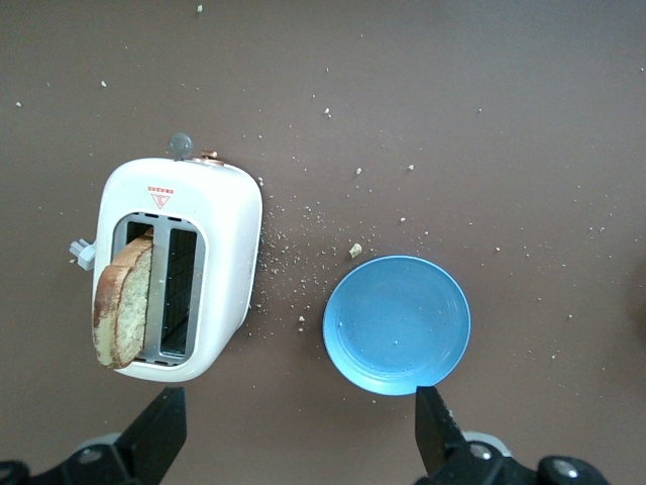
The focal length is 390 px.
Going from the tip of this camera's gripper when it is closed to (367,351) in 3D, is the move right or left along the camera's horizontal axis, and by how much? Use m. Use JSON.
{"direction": "right", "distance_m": 0.069}

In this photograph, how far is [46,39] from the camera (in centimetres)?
48.6

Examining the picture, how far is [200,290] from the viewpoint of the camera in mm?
368

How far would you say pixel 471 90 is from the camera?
49.2 cm

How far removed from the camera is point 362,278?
1.715 ft

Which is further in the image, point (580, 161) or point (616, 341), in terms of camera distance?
point (616, 341)

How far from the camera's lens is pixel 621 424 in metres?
0.57

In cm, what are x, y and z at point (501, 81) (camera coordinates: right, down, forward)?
(22.1, -20.9, 49.0)

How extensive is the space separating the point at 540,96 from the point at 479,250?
0.684ft

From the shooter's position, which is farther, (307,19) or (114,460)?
(307,19)

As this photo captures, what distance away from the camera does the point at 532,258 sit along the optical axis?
528mm

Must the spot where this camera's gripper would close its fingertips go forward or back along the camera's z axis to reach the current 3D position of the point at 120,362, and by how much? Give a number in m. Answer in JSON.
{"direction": "forward", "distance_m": 0.169}

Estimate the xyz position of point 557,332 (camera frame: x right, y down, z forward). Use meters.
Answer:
(0.326, 0.121, 0.546)

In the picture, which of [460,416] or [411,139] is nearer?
[411,139]

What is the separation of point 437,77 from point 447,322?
0.32 meters

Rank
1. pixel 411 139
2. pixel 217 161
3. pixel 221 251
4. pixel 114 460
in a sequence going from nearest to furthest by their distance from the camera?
pixel 114 460 < pixel 221 251 < pixel 217 161 < pixel 411 139

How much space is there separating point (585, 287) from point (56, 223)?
0.73 meters

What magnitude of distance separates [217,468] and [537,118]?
66.9 cm

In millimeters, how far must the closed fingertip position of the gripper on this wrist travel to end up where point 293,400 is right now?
437

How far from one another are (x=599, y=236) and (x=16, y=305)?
2.655ft

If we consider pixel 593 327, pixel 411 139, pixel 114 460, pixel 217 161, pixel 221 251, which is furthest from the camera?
pixel 593 327

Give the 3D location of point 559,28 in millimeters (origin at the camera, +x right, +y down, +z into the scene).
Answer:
(288, -269, 479)

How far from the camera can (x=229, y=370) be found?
56.1cm

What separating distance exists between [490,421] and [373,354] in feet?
0.68

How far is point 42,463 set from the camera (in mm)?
589

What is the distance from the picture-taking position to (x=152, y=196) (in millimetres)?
356

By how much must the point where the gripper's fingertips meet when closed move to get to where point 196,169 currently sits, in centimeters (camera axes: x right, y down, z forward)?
(-11.1, -13.5, 20.0)
